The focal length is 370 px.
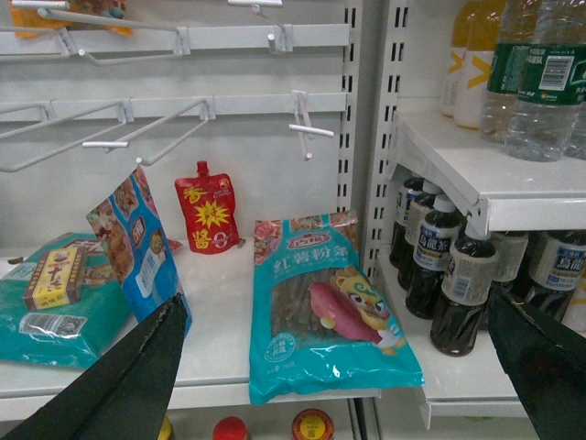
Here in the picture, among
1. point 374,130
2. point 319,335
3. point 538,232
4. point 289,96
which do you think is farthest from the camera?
point 374,130

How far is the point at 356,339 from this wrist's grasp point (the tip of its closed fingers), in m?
0.372

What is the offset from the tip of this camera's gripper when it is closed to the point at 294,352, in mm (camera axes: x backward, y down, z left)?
(-341, 125, 17)

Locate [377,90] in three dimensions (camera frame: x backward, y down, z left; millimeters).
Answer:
(-637, -241, -132)

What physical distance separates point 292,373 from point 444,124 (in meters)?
0.422

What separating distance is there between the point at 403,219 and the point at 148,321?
63.2cm

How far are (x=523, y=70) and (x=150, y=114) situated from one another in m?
0.516

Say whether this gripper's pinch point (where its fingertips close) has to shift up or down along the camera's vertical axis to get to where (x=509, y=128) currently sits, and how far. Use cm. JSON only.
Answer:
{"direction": "up", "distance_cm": 13.9}

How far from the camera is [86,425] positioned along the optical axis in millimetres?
60

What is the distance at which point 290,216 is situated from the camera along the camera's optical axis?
73.3cm

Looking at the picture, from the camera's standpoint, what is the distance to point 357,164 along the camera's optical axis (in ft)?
2.334

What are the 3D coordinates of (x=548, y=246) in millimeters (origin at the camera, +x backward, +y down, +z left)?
(-504, 23, -340)

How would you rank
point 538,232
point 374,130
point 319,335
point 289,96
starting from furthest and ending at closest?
point 374,130
point 289,96
point 538,232
point 319,335

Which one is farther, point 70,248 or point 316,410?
point 316,410

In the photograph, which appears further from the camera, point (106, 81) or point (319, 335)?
point (106, 81)

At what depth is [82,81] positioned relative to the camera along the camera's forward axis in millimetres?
570

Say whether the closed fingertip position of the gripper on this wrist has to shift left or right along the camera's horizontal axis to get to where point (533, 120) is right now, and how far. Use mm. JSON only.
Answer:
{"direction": "right", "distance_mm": 240}

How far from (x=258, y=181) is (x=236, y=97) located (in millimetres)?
161

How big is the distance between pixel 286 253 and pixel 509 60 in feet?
1.353

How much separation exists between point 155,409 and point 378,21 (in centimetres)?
65.2

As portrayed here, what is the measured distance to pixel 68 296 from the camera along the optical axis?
483mm

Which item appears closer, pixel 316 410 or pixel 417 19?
pixel 417 19

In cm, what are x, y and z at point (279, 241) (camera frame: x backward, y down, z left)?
(-67.7, 2.2, 4.0)

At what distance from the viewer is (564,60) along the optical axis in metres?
0.355

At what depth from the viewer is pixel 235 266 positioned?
25.94 inches

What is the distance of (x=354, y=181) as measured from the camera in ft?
2.392

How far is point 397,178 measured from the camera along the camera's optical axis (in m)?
0.696
